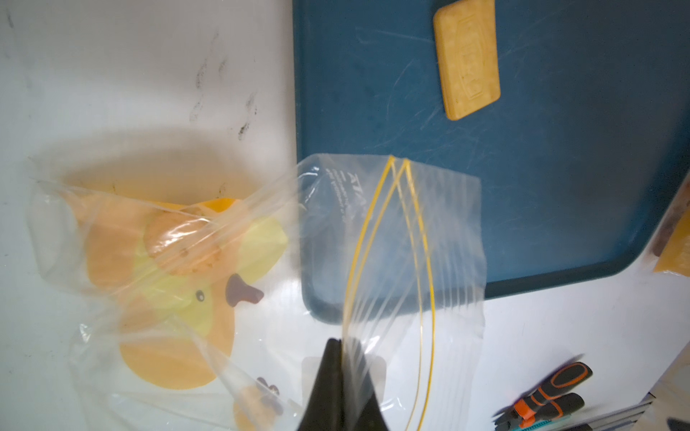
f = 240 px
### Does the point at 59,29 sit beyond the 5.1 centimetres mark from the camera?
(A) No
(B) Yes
(B)

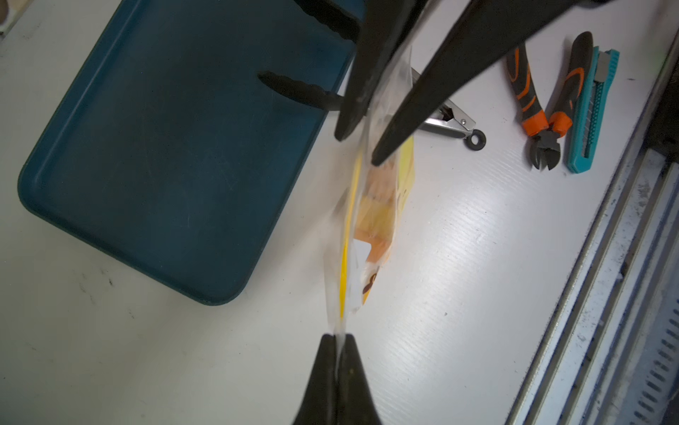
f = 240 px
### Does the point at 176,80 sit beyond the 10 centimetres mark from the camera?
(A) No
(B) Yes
(B)

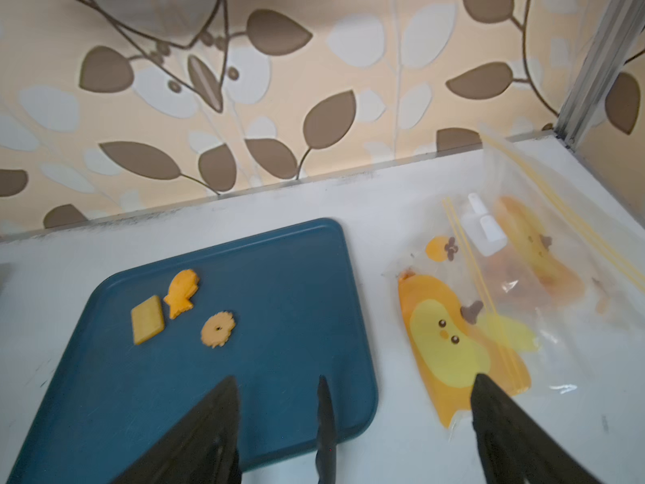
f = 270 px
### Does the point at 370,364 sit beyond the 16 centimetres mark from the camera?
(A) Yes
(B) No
(A)

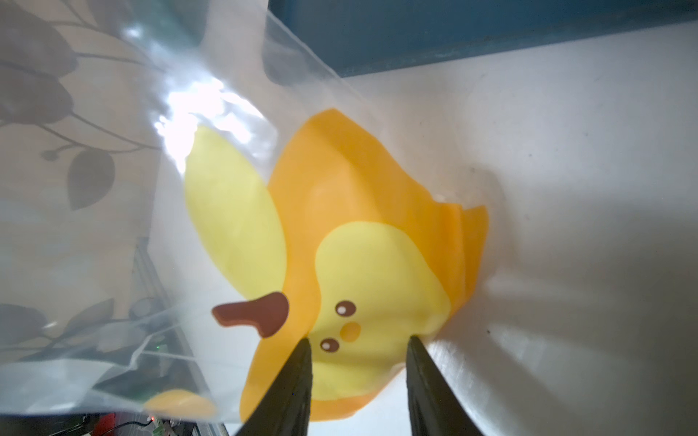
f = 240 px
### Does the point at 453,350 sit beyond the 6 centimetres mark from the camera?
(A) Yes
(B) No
(A)

